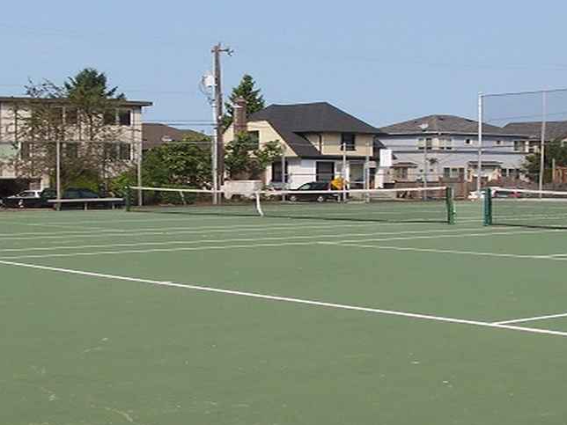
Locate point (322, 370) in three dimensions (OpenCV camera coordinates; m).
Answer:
(0.27, 1.11, 7.68)

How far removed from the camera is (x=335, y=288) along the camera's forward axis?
12.9 m

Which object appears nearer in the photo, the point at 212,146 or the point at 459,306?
the point at 459,306

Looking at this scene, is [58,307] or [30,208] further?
[30,208]

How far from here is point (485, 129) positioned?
52104 mm

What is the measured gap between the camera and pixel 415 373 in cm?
758

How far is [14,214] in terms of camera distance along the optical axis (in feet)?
118

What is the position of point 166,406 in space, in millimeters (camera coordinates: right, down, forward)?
(-696, 1161, 6478)

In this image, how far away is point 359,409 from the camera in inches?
254

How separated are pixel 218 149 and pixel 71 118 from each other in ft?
22.8

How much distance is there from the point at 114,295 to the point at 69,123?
128 ft

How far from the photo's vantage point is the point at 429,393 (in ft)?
22.6

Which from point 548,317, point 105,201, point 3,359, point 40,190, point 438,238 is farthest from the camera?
point 40,190

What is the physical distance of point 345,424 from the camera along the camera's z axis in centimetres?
608

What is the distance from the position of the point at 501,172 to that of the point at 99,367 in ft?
181

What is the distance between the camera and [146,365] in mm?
7767

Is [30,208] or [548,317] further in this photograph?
[30,208]

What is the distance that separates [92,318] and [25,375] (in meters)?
2.81

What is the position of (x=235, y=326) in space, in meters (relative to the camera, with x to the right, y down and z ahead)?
(-0.43, 1.02, 9.70)

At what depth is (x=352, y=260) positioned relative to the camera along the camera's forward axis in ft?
55.8

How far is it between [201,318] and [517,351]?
10.0 feet

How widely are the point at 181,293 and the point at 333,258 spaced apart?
214 inches

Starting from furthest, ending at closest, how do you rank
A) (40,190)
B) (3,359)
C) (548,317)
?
(40,190), (548,317), (3,359)
